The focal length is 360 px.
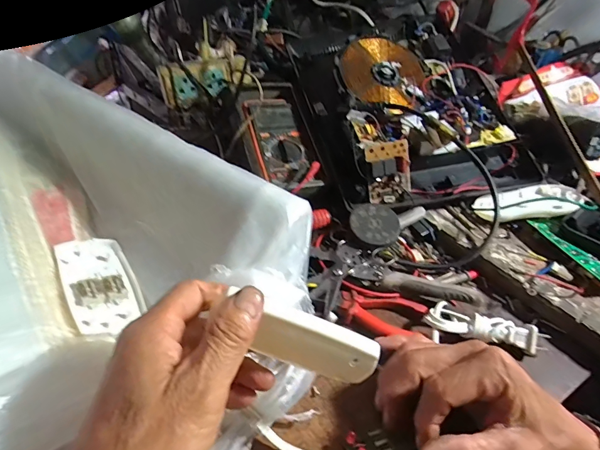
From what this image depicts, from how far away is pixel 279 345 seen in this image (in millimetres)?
230

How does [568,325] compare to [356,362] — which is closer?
[356,362]

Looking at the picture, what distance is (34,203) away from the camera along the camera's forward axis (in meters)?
0.36

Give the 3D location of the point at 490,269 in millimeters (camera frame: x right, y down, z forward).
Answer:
(222, 52, 419)

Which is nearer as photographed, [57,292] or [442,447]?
[442,447]

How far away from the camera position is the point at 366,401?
29.6 cm

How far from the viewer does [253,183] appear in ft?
1.03

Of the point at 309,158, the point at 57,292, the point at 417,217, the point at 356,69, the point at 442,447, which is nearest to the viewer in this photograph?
the point at 442,447

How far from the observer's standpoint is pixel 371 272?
38.6 centimetres

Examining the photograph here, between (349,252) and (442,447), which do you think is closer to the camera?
(442,447)

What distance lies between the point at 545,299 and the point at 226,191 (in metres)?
0.34

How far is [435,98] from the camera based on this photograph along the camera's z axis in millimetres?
568

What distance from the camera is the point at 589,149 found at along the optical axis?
1.678 ft

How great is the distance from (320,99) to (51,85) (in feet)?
1.20

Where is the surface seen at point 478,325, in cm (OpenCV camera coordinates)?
(17.3, 9.7, 34.8)

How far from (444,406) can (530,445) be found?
5.3 cm

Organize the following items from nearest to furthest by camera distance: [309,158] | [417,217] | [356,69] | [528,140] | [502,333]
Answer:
[502,333], [417,217], [309,158], [356,69], [528,140]

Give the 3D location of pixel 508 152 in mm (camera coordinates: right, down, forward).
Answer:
(306, -106, 527)

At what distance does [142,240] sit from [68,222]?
0.09 metres

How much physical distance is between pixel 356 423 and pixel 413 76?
533mm

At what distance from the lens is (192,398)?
0.541 ft

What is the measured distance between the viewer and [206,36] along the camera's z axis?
0.54 metres

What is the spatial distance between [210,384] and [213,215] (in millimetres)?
172
